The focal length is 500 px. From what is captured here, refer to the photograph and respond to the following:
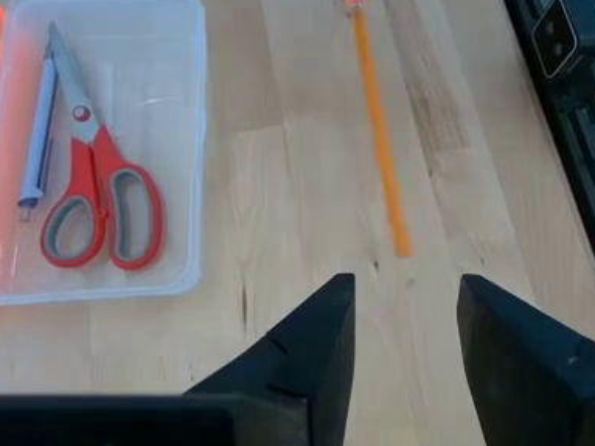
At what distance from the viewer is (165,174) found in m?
0.360

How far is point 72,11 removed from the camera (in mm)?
391

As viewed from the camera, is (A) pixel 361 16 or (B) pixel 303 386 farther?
(A) pixel 361 16

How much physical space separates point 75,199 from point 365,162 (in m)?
0.196

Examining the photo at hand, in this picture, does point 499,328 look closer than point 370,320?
Yes

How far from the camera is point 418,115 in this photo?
1.182 ft

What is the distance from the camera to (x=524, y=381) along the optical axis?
2.74 inches

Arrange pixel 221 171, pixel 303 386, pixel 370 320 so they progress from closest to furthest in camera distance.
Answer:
pixel 303 386, pixel 370 320, pixel 221 171

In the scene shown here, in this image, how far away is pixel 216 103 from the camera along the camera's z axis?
376 mm

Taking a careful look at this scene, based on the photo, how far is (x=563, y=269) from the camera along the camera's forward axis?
317 millimetres

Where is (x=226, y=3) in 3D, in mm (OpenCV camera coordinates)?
(-55, -173, 404)

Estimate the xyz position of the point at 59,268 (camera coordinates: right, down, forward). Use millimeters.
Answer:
(-150, 29, 341)

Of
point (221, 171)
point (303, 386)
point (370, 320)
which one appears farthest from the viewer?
point (221, 171)

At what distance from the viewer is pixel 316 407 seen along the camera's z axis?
6.7 cm

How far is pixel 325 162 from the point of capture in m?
0.355

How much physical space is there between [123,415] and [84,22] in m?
0.419

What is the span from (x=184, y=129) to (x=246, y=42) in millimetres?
85

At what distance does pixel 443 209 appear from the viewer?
337mm

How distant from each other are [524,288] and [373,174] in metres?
0.127

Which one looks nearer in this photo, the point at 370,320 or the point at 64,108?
the point at 370,320

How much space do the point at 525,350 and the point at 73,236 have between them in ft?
1.092

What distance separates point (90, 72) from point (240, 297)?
0.205 m

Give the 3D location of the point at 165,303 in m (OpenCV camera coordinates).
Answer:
(-0.083, 0.052, 0.335)
